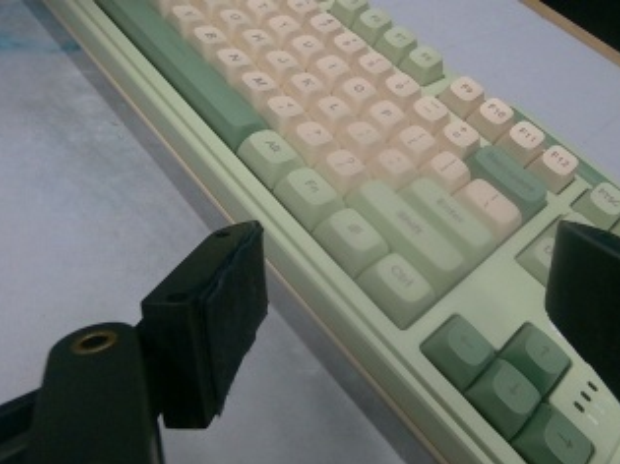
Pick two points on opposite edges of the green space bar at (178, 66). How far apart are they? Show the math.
Actual size ≈ 1.6 cm
Edge pixels: (168, 77), (193, 52)
Size in the image = √((193 − 168)² + (77 − 52)²) = 35 px
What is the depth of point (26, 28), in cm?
20.9
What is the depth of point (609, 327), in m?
0.082
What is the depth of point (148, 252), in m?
0.154
